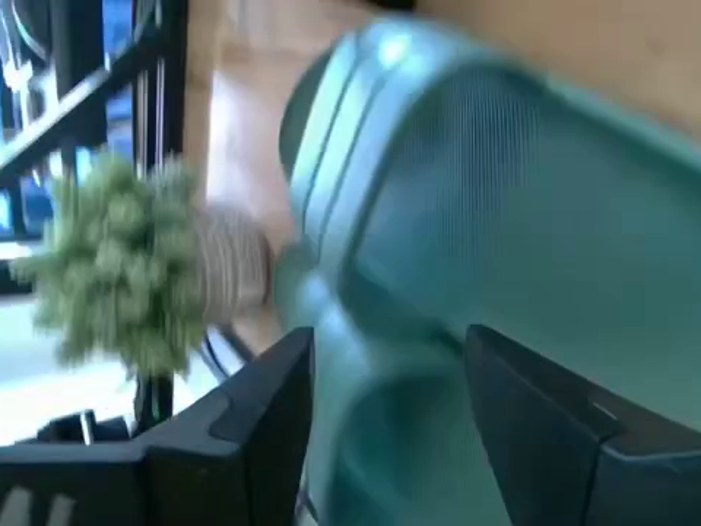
The fingertips would draw level with the slide at (x=517, y=192) after a forward move of 58 millimeters.
The end-effector-frame vertical offset from the gripper line to the slide at (x=517, y=192) comes out to 23 millimeters up.
To line the gripper up with the slide at (x=517, y=192), it needs to move 44 millimeters to the right.
